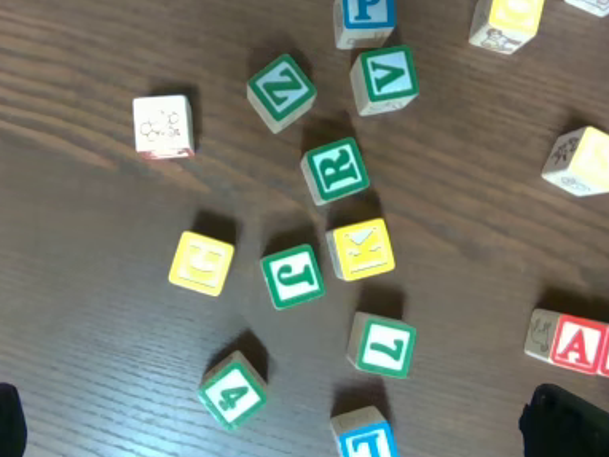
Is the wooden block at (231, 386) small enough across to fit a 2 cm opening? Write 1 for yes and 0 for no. 0
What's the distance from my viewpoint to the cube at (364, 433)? Estimated at 28.9 cm.
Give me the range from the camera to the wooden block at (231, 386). Maybe 28.7 cm.
